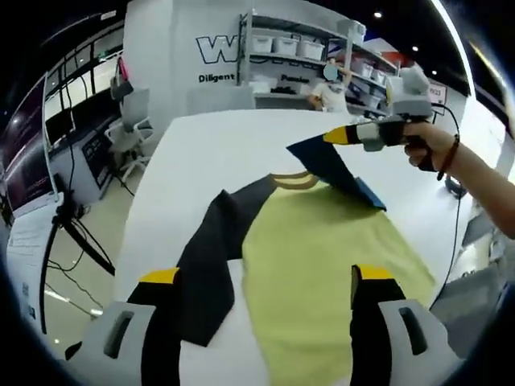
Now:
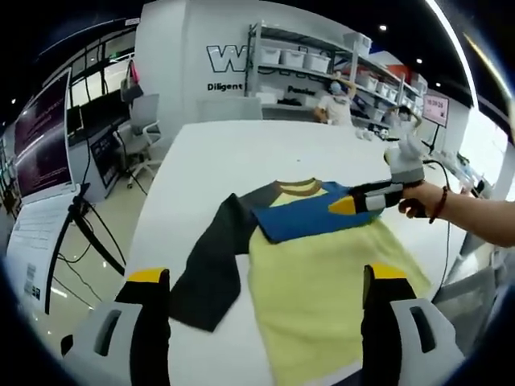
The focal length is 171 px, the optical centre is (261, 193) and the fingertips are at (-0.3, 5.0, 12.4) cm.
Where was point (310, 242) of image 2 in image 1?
[307, 241]
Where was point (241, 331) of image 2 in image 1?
[237, 344]
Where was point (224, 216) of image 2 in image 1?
[215, 216]
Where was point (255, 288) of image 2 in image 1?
[250, 296]
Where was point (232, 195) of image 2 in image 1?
[223, 191]
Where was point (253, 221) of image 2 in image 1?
[246, 220]
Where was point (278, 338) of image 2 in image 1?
[275, 349]
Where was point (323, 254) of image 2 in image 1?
[320, 254]
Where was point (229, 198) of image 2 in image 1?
[220, 195]
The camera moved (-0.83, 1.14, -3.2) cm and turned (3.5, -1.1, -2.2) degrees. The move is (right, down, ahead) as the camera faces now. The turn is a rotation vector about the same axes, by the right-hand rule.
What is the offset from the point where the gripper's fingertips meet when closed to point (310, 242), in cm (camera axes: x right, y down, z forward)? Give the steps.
Match in image 1: (307, 241)
Lens distortion: small
With the camera's turn undone = (307, 241) rotated by (-3.5, 1.1, 2.2) degrees = (309, 255)
Disparity in y = 255 − 242 = 13 px
Pixels from centre = 255 − 193 = 62 px
Depth = (focal length × move down − pixels from centre × move ahead) / disparity = (171 × 1.14 − 62 × (-3.2)) / 13 = (194.94 − (-198.4)) / 13 = 393.34 / 13 = 30.3 cm
Right of the camera ≈ 9.1 cm
Down from the camera ≈ 9.3 cm
From the fingertips = (right, down, depth) − fingertips = (9.1, 9.3, 30.3) − (-0.3, 5.0, 12.4) = (9.4, 4.3, 17.9) cm
Between the fingers? no
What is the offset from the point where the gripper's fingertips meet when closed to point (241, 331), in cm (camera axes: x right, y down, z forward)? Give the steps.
Match in image 1: (237, 344)
Lens distortion: too large to triangulate
Depth ≈ 17.6 cm
Right of the camera ≈ -2.7 cm
Down from the camera ≈ 19.1 cm
From the fingertips = (right, down, depth) − fingertips = (-2.7, 19.1, 17.6) − (-0.3, 5.0, 12.4) = (-2.4, 14.1, 5.2) cm
Between the fingers? no
